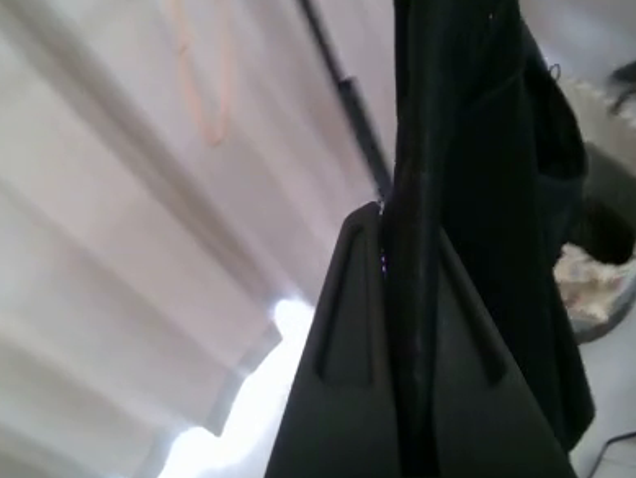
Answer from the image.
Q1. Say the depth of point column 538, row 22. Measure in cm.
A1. Around 155.1 cm.

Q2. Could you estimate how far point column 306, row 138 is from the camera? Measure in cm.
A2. Its depth is about 128.7 cm.

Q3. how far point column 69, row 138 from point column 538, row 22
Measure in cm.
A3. It's about 134.6 cm.

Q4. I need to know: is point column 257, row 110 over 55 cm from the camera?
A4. Yes.

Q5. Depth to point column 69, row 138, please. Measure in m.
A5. I'd estimate 0.918 m.

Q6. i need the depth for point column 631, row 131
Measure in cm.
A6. Estimated at 96.7 cm.

